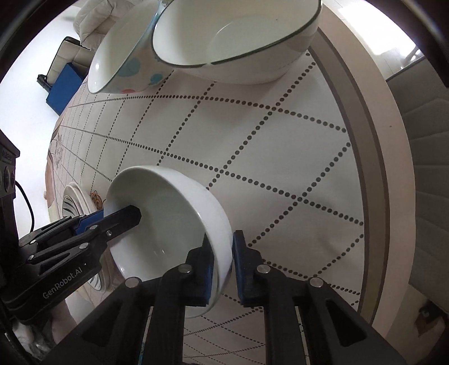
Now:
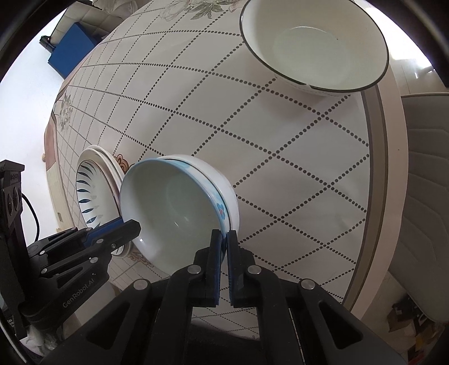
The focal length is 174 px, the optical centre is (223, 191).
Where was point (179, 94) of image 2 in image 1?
[132, 124]
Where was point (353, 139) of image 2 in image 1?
[322, 127]
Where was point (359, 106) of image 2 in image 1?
[320, 85]
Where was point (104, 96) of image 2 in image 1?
[83, 134]
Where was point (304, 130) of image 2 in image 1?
[253, 132]
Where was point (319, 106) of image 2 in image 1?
[268, 98]
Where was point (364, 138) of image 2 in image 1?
[338, 123]
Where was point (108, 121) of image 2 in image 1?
[86, 159]
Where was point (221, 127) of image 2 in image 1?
[166, 151]
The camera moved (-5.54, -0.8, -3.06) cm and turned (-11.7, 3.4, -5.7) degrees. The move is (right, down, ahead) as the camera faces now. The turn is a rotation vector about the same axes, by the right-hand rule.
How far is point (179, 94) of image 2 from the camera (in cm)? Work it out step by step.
Same point in image 1: (132, 124)
Lens distortion: too large to triangulate
Depth ≈ 17.9 cm
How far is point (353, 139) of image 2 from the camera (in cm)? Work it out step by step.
Same point in image 1: (322, 127)
Lens distortion: too large to triangulate
Depth ≈ 12.4 cm
